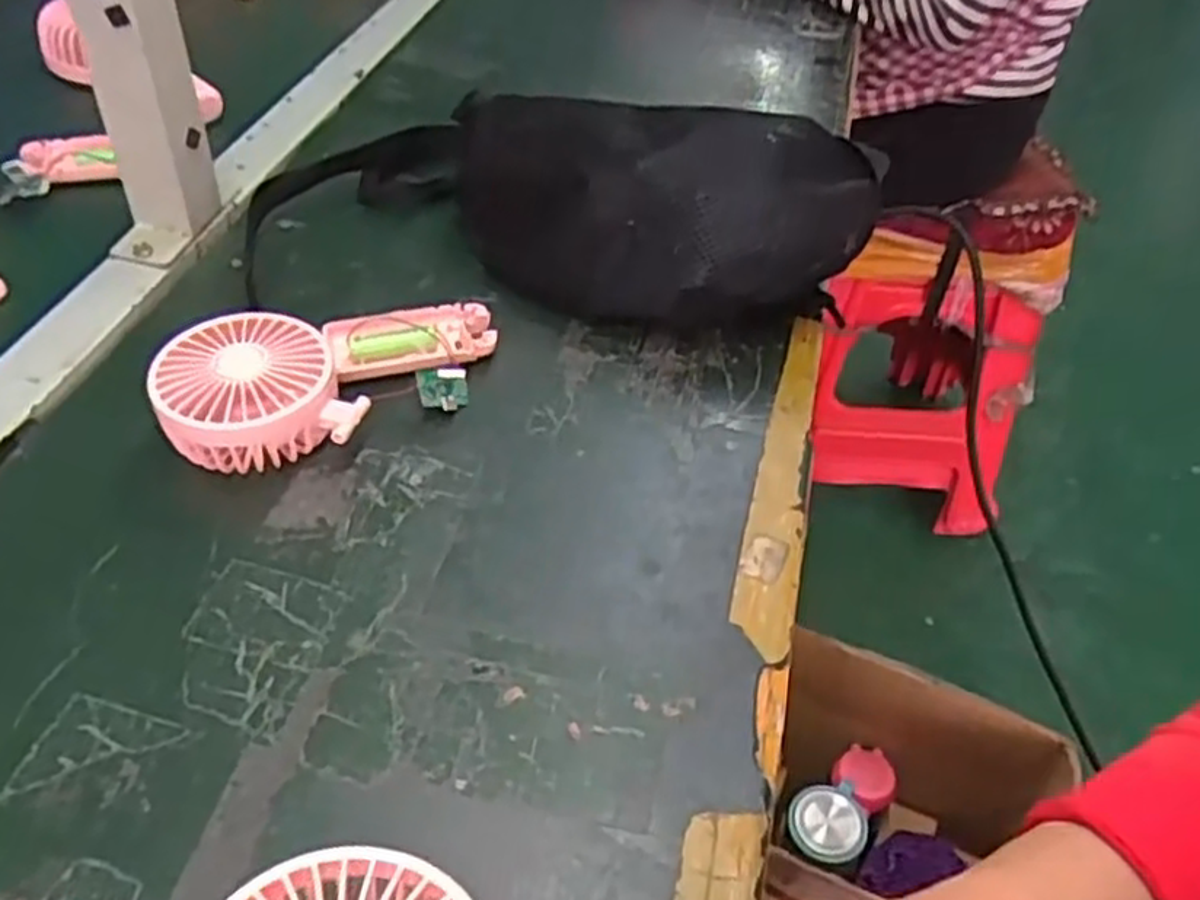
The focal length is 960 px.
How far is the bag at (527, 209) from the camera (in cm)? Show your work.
Edges: (251, 197), (874, 229)
Real span ~ 38.8 cm
Span in pixels = sqrt((874 - 251)**2 + (229 - 197)**2) = 624 px
Distance = focal length * real span / span in pixels = 960 * 38.8 / 624 = 59.7 cm
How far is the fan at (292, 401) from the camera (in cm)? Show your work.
Edges: (148, 365), (495, 350)
Real span ~ 18.7 cm
Span in pixels = sqrt((495 - 148)**2 + (365 - 350)**2) = 347 px
Distance = focal length * real span / span in pixels = 960 * 18.7 / 347 = 51.7 cm
